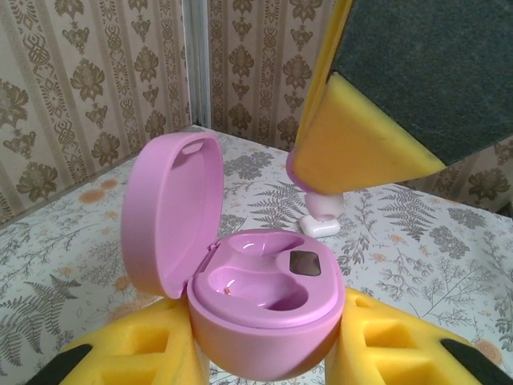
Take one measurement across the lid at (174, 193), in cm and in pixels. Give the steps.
Actual span: about 3.7 cm
Edges: (156, 294), (185, 133)
Span in the image = sqrt((185 - 156)^2 + (294 - 133)^2) = 164 px
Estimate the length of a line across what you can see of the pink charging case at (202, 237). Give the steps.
Actual span: about 5.8 cm
Edges: (133, 168), (322, 358)
Span in the image = sqrt((322 - 133)^2 + (358 - 168)^2) = 268 px
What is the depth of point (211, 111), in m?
0.844
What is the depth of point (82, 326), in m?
0.347
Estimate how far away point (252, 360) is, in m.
0.065
